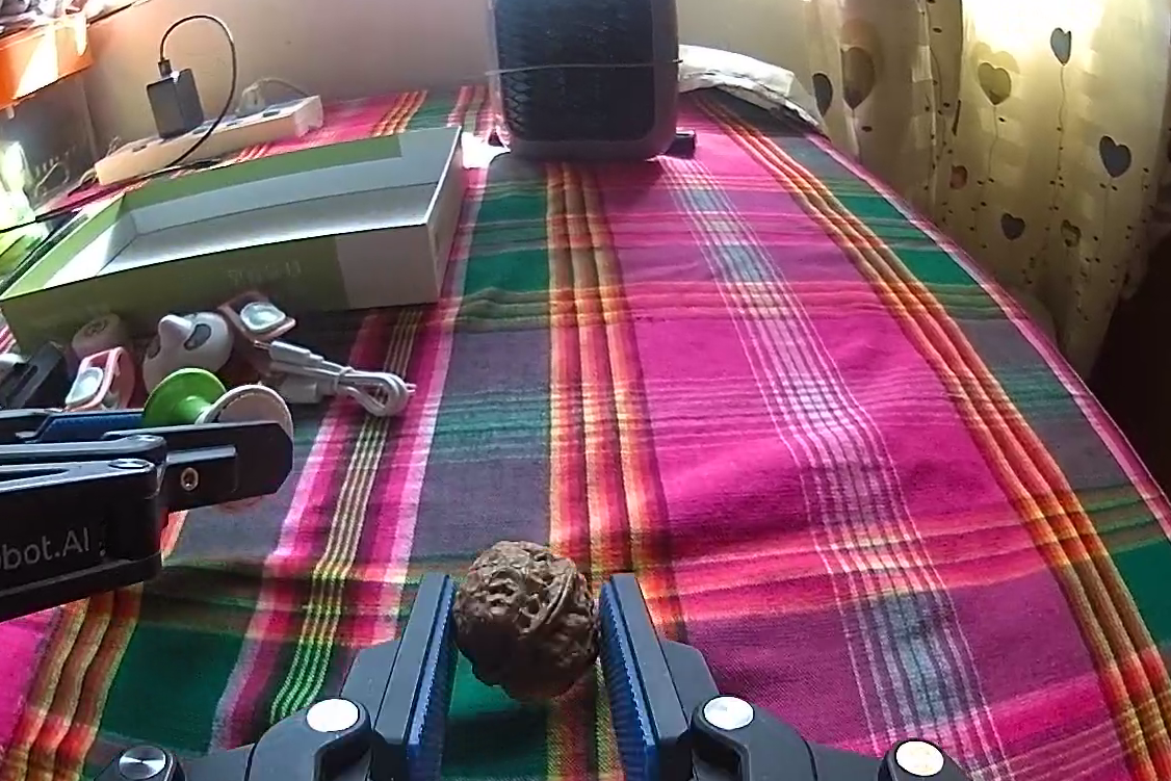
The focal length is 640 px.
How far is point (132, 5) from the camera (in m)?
0.56
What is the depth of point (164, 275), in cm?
24.2
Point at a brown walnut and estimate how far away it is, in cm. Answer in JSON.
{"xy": [524, 634], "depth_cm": 10.2}
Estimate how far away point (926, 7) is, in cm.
35.8
